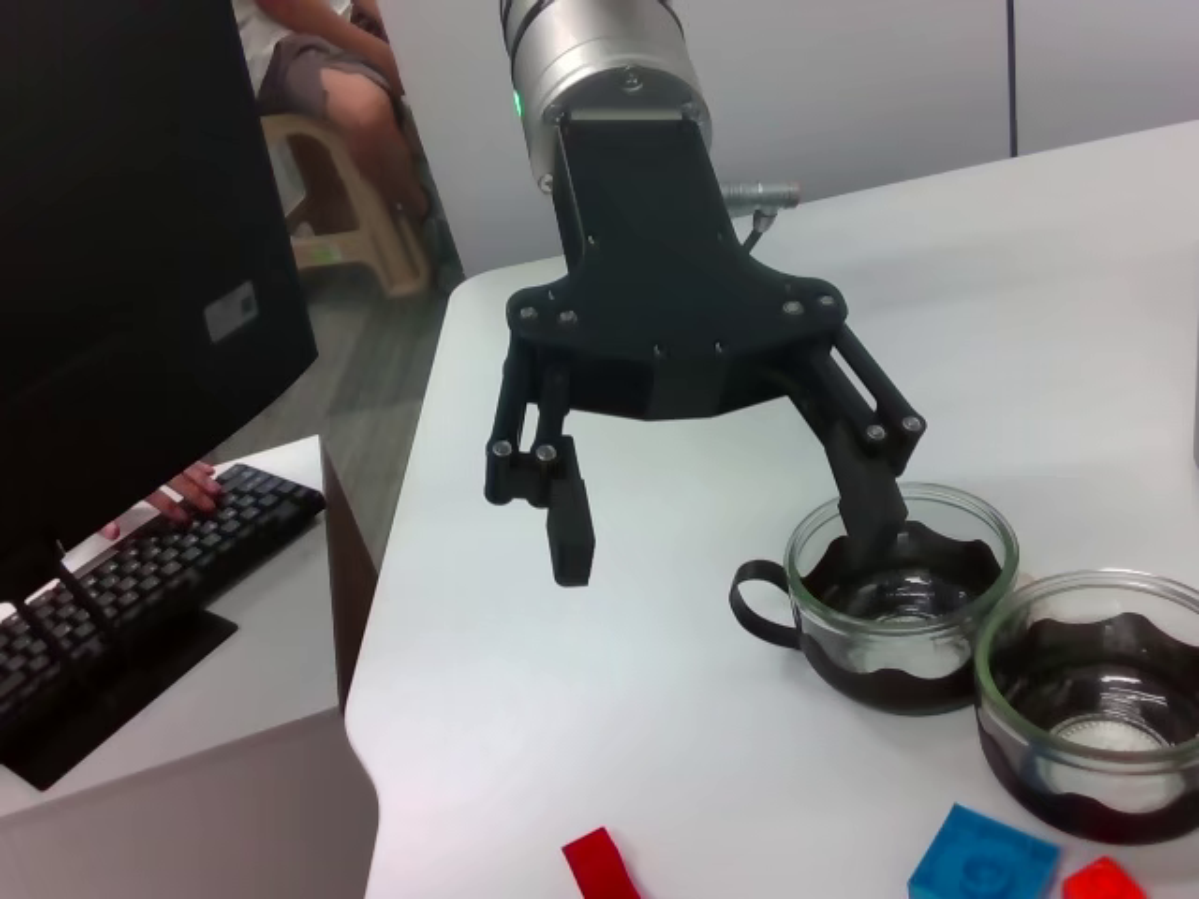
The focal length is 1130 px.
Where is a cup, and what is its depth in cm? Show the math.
Location: (1089, 654)
Edges: (1086, 572), (1086, 836)
Apparent span = 836 − 572 = 264 px
Physical span ≈ 7.9 cm
Depth = focal length × physical span / apparent span = 1130 × 7.9 / 264 = 33.8 cm
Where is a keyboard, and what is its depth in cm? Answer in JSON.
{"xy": [163, 570], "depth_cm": 87.4}
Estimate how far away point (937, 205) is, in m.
0.681
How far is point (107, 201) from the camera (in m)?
0.733
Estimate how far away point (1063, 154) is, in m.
0.696
